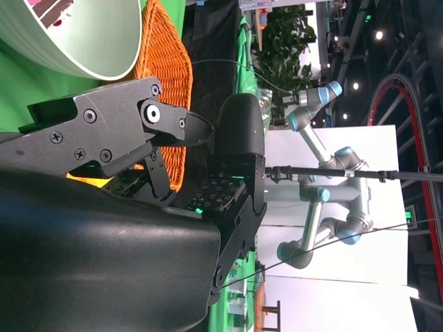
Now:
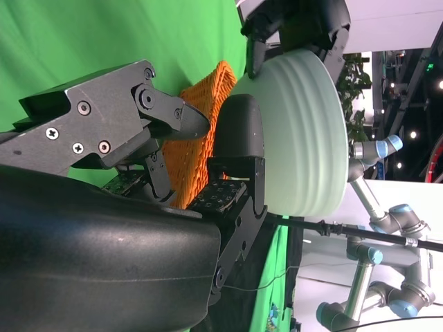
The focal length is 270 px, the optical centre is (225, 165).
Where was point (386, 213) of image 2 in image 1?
[332, 156]
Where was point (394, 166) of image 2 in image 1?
[340, 117]
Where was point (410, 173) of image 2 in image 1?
[355, 122]
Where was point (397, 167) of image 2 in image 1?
[343, 118]
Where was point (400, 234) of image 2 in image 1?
[344, 173]
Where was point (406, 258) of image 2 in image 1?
[350, 193]
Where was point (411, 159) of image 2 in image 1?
[355, 110]
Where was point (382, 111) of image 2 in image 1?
[328, 65]
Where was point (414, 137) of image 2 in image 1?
[356, 88]
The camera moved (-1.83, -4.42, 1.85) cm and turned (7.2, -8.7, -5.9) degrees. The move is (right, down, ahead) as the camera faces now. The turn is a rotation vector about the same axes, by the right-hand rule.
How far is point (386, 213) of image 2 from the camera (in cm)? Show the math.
Match in image 1: (332, 156)
Lens distortion: small
With the camera's turn undone = (332, 156) rotated by (-7.2, 8.7, 5.9) degrees = (382, 205)
Shift in y = 205 - 213 = -8 px, too small to triangulate
Depth by eye: about 143.0 cm
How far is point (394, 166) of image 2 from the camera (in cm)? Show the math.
Match in image 1: (340, 117)
Lens distortion: small
With the camera's turn undone = (340, 117) rotated by (-7.2, 8.7, 5.9) degrees = (393, 164)
Shift in y = 164 - 166 = -2 px, too small to triangulate
Depth by eye: about 455.8 cm
